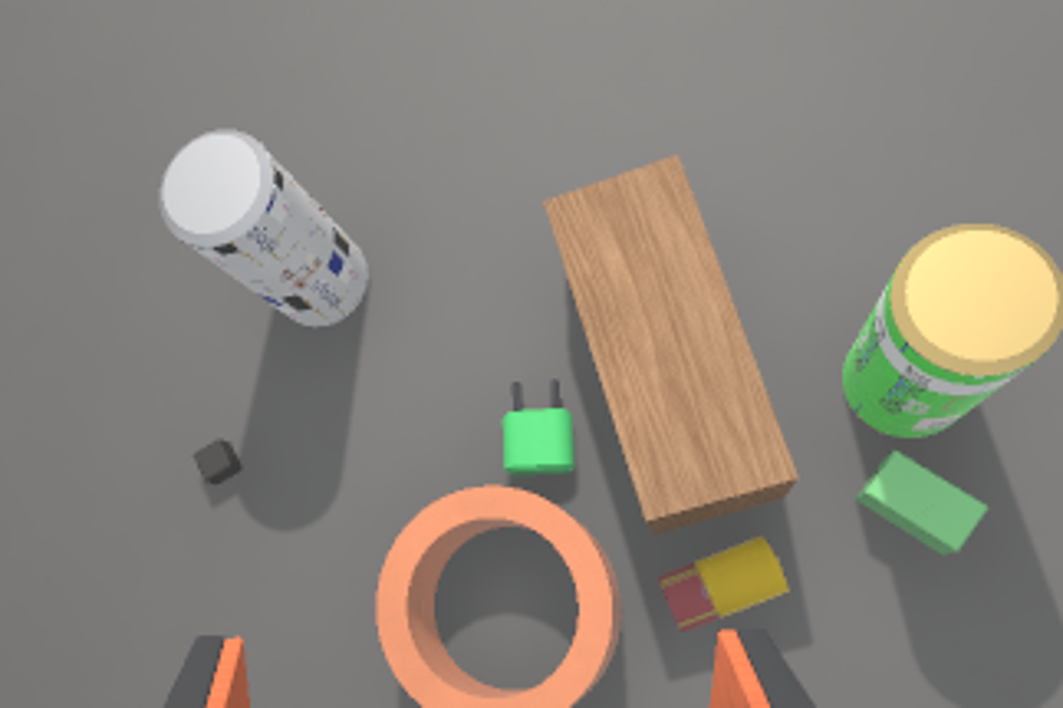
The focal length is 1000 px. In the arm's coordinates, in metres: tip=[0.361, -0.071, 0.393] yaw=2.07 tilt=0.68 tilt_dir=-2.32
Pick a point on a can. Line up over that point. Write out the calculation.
Can: pixel (952, 327)
Going straight down, the gripper lands at: (637, 635)
Error right in the picture ≈ 0.117 m
Error up in the picture ≈ 0.100 m
Picture right, in the arm's axes = (cos(yaw), sin(yaw)) = (cos(2.07), sin(2.07)) = (-0.479, 0.878)
Picture up, in the arm's axes = (-sin(yaw), cos(yaw)) = (-0.878, -0.479)
Move = error right × picture right + error up × picture up = 0.117 × (-0.479, 0.878) + 0.100 × (-0.878, -0.479) = (-0.144, 0.055) m
New position = tip + move = (0.361, -0.071) + (-0.144, 0.055) = (0.217, -0.016) m
Length of the move = √((-0.144)² + 0.055²) = 0.154 m
Lined up before the move (within 0.02 m)? 0.154 ≥ 0.02, so no
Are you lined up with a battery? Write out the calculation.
Battery: pixel (722, 584)
Going straight down, the gripper lands at: (637, 635)
Error right in the picture ≈ 0.039 m
Error up in the picture ≈ 0.022 m
Picture right, in the arm's axes = (cos(yaw), sin(yaw)) = (cos(2.07), sin(2.07)) = (-0.479, 0.878)
Picture up, in the arm's axes = (-sin(yaw), cos(yaw)) = (-0.878, -0.479)
Move = error right × picture right + error up × picture up = 0.039 × (-0.479, 0.878) + 0.022 × (-0.878, -0.479) = (-0.038, 0.024) m
New position = tip + move = (0.361, -0.071) + (-0.038, 0.024) = (0.323, -0.047) m
Length of the move = √((-0.038)² + 0.024²) = 0.045 m
Lined up (within 0.02 m)? 0.045 ≥ 0.02, so no
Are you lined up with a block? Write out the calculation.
Block: pixel (669, 347)
Going straight down, the gripper lands at: (637, 635)
Error right in the picture ≈ 0.026 m
Error up in the picture ≈ 0.117 m
Picture right, in the arm's axes = (cos(yaw), sin(yaw)) = (cos(2.07), sin(2.07)) = (-0.479, 0.878)
Picture up, in the arm's axes = (-sin(yaw), cos(yaw)) = (-0.878, -0.479)
Move = error right × picture right + error up × picture up = 0.026 × (-0.479, 0.878) + 0.117 × (-0.878, -0.479) = (-0.115, -0.033) m
New position = tip + move = (0.361, -0.071) + (-0.115, -0.033) = (0.246, -0.104) m
Length of the move = √((-0.115)² + (-0.033)²) = 0.120 m
Lined up (within 0.02 m)? 0.120 ≥ 0.02, so no
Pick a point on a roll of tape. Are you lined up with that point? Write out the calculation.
Roll of tape: pixel (422, 637)
Going straight down, the gripper lands at: (637, 635)
Error right in the picture ≈ -0.094 m
Error up in the picture ≈ 0.001 m
Picture right, in the arm's axes = (cos(yaw), sin(yaw)) = (cos(2.07), sin(2.07)) = (-0.479, 0.878)
Picture up, in the arm's axes = (-sin(yaw), cos(yaw)) = (-0.878, -0.479)
Move = error right × picture right + error up × picture up = -0.094 × (-0.479, 0.878) + 0.001 × (-0.878, -0.479) = (0.044, -0.083) m
New position = tip + move = (0.361, -0.071) + (0.044, -0.083) = (0.405, -0.154) m
Length of the move = √(0.044² + (-0.083)²) = 0.094 m
Lined up (within 0.02 m)? 0.094 ≥ 0.02, so no
